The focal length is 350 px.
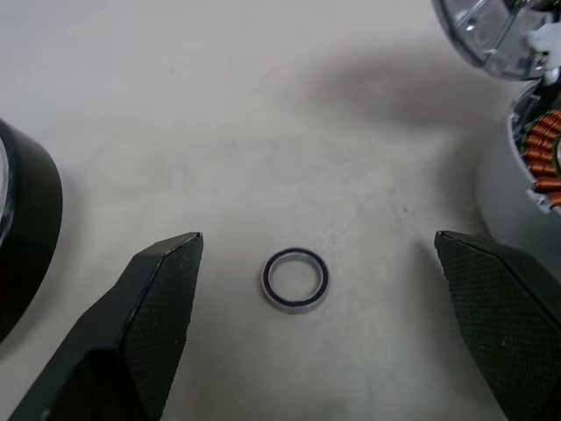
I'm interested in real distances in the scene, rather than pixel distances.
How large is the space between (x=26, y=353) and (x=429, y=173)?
146 millimetres

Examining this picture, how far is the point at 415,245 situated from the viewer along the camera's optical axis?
114 mm

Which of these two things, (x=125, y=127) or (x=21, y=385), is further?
(x=125, y=127)

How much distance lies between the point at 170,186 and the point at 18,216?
0.055 m

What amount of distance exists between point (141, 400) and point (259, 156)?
0.101m

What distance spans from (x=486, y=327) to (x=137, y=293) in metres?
0.074

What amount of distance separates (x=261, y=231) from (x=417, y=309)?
55 mm

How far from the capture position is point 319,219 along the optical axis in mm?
122

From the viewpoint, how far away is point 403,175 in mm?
133

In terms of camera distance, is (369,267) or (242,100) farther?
(242,100)

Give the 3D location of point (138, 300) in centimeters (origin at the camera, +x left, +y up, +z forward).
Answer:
(2.6, -1.6, 6.2)

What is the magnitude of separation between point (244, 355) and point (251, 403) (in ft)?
0.040

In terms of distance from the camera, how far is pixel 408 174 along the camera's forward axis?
13.3 cm

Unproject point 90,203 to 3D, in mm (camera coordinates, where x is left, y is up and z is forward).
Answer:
(71, 3, 128)

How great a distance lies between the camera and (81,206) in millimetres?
127

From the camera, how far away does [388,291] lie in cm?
10.4

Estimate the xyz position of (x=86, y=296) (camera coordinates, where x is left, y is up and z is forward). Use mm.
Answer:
(60, -26, 106)

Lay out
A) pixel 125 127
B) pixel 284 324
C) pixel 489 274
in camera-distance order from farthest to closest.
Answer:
pixel 125 127
pixel 284 324
pixel 489 274

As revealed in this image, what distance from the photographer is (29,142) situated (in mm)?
101

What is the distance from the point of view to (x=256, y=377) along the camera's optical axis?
9.1 centimetres

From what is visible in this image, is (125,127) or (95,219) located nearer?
(95,219)

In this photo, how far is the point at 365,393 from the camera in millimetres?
88

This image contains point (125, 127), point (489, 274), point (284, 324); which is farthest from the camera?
point (125, 127)
